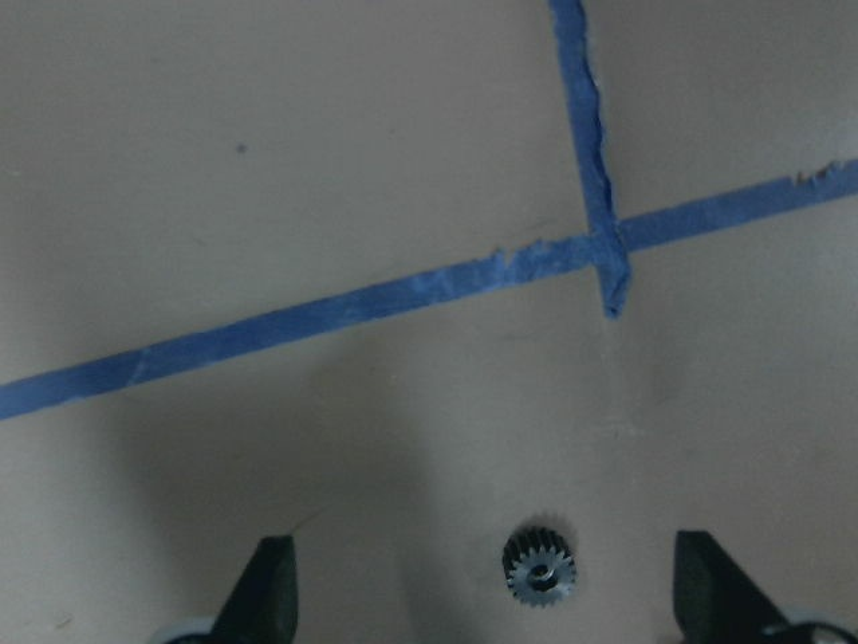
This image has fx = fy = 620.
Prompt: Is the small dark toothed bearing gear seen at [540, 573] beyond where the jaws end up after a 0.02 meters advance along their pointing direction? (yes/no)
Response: Yes

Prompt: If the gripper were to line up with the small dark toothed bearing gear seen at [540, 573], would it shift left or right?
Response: Right

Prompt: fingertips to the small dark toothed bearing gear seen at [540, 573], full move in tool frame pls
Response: Right 0.021 meters, down 0.024 meters, forward 0.032 meters

